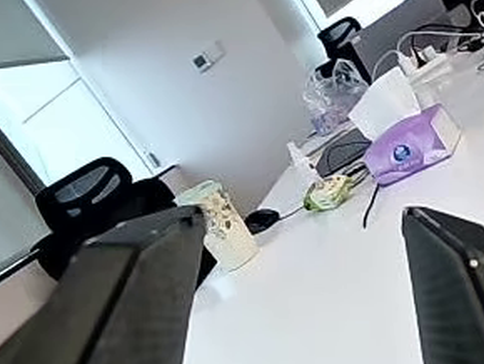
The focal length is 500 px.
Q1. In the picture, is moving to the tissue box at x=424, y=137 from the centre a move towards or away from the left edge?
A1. away from

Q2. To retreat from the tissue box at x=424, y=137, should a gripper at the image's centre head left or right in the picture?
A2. left

